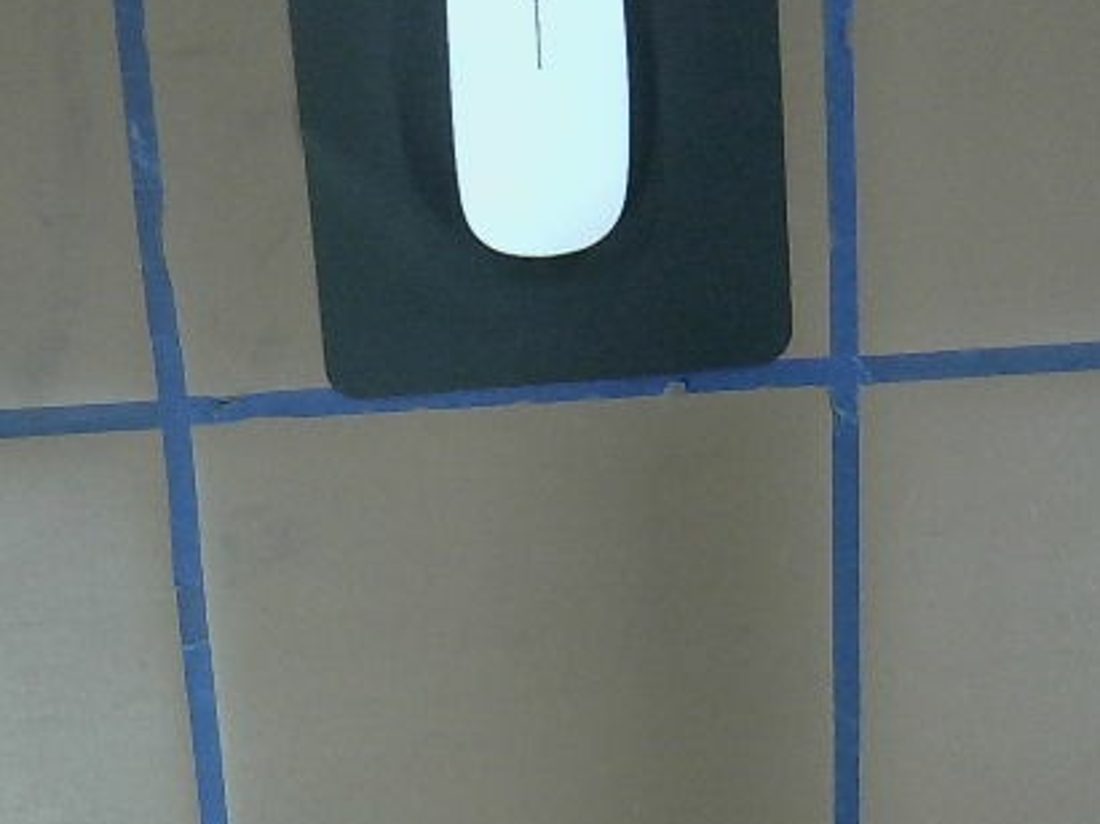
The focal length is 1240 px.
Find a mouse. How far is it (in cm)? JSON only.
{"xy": [539, 89], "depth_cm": 40.2}
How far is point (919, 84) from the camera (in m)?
0.429
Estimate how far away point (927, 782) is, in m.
0.472
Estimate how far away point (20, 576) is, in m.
0.448
